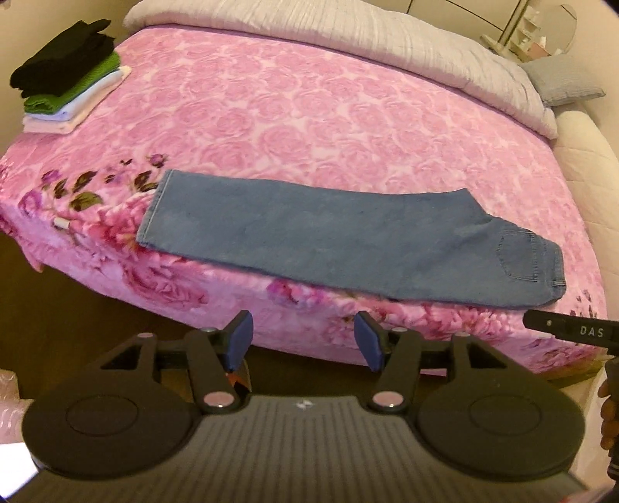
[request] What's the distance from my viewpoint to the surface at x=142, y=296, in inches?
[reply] Approximately 23.0 in
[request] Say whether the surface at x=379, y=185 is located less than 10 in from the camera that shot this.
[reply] No
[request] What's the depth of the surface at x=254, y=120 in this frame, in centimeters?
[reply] Approximately 64.4 cm
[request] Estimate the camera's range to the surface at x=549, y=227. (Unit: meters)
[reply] Approximately 0.692 m
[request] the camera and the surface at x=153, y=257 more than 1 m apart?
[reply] No
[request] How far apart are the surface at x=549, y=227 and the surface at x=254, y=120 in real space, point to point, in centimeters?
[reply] Approximately 92.5 cm
